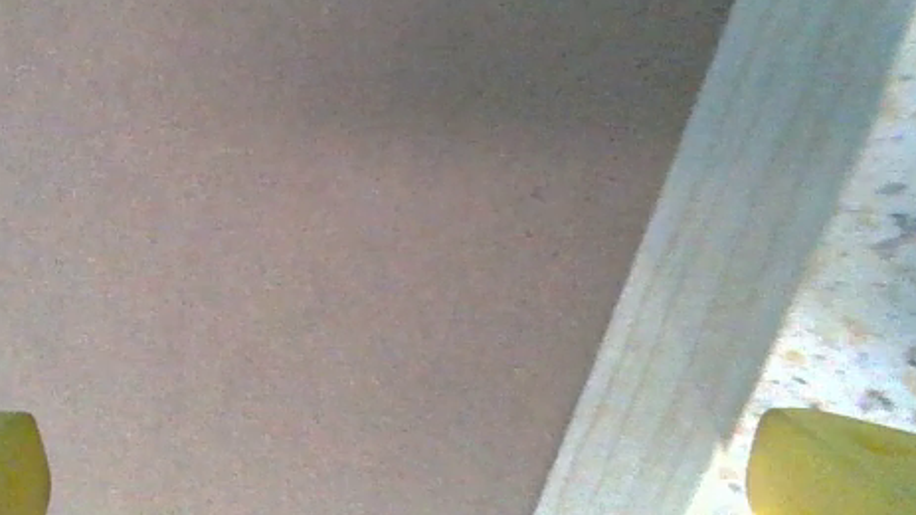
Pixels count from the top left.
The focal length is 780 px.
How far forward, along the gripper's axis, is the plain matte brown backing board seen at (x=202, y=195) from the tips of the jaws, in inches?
2.9in along the approach axis.
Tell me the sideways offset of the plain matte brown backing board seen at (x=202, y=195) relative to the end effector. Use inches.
Something like 1.6in to the left.
